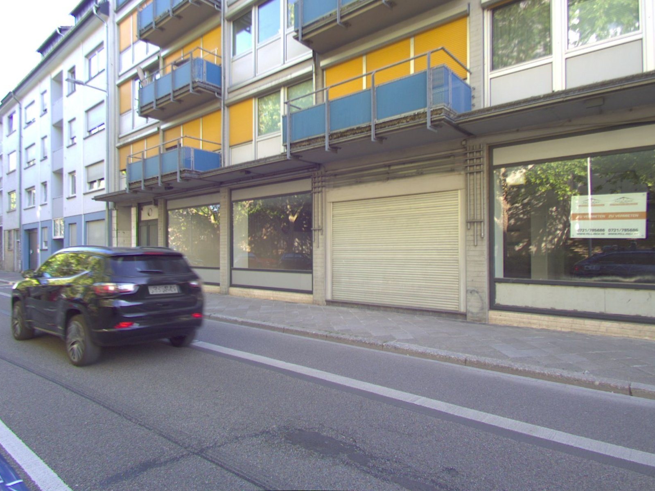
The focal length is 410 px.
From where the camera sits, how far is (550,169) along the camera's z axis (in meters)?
8.17

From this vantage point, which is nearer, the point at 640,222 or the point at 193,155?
the point at 640,222

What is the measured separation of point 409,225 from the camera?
9.04m

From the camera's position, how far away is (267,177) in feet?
38.1

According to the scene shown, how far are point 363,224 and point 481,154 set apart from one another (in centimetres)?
307

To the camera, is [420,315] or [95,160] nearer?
[420,315]

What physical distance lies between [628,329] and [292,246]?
621 inches

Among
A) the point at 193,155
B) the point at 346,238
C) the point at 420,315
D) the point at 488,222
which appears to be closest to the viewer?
the point at 488,222

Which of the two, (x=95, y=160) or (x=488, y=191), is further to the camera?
(x=95, y=160)

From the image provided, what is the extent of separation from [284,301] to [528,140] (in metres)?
7.05

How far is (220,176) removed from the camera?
38.9 ft

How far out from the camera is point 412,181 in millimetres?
9029

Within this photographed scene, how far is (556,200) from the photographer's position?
12887 millimetres

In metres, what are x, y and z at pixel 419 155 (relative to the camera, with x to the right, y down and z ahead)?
(1.97, -1.88, 8.89)

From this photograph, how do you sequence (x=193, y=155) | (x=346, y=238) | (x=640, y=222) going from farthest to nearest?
(x=193, y=155), (x=346, y=238), (x=640, y=222)

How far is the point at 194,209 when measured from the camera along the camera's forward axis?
1464 cm

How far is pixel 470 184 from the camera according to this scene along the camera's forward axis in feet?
26.7

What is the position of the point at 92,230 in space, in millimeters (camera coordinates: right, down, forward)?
(-11814, -756, 19925)

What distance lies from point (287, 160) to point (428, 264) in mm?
4107

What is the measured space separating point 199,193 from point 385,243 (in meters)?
7.57

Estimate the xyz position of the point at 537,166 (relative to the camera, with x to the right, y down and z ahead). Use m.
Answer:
(3.90, -1.43, 7.84)

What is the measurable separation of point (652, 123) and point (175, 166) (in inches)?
442

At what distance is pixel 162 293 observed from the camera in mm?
4611
